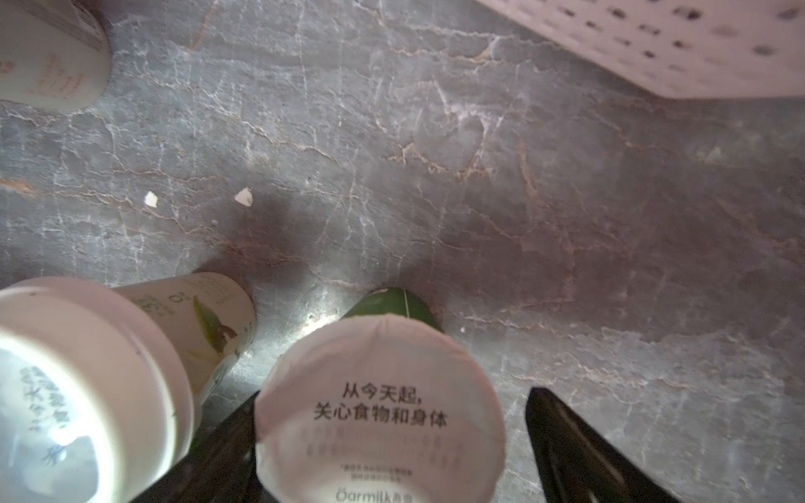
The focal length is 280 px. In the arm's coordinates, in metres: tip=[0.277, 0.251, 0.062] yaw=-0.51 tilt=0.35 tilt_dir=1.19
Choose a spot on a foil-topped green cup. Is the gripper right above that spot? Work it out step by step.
Foil-topped green cup: at (379, 417)
Going straight down, the gripper lands at: (399, 407)
Error right in the image ≈ -0.005 m
Error up in the image ≈ 0.007 m (as if seen from straight overhead; perspective puts the point's pixel below the landing spot)
Image right, in the arm's axes = (cos(yaw), sin(yaw)) = (cos(-0.51), sin(-0.51)) = (0.873, -0.488)
Image up, in the arm's axes = (-sin(yaw), cos(yaw)) = (0.488, 0.873)
Move = error right * image right + error up * image up = -0.005 * (0.873, -0.488) + 0.007 * (0.488, 0.873) = (-0.001, 0.009) m
New position = tip + move = (0.277, 0.251) + (-0.001, 0.009) = (0.276, 0.260) m
Distance to move = sqrt((-0.001)^2 + 0.009^2) = 0.009 m
Lined up (within 0.02 m)? 0.009 < 0.02, so yes
